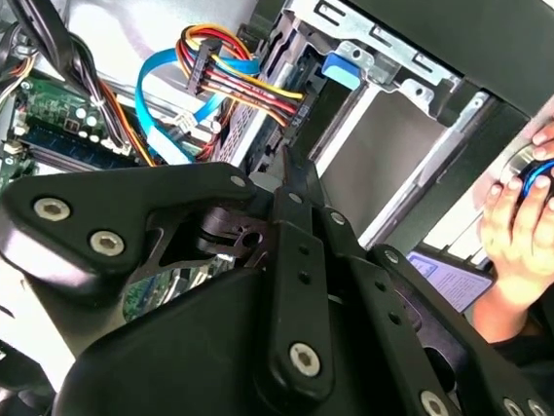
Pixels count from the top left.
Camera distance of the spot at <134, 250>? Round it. Its depth is about 7 cm.
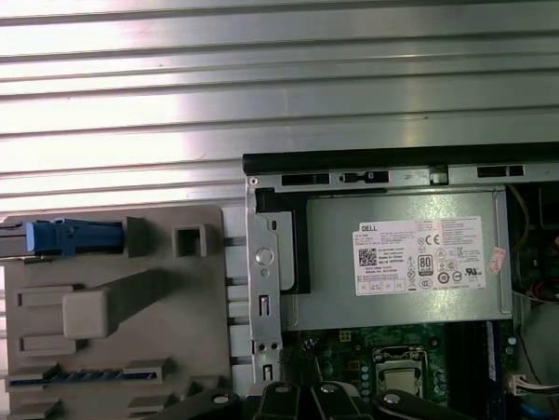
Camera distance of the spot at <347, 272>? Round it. Its depth is about 21 cm.
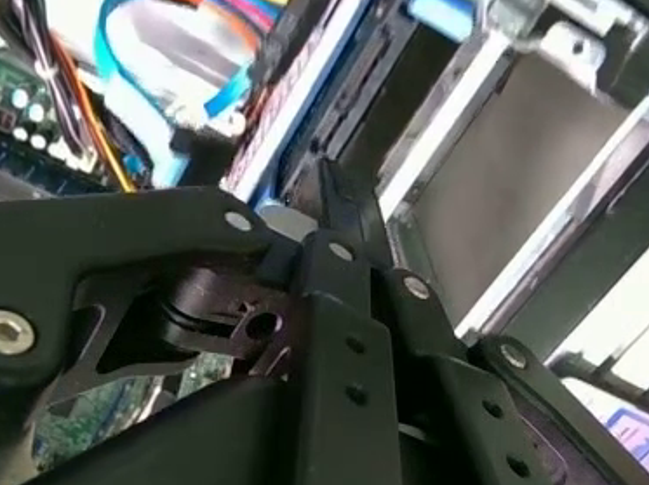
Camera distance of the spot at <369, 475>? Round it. Its depth is about 7 cm.
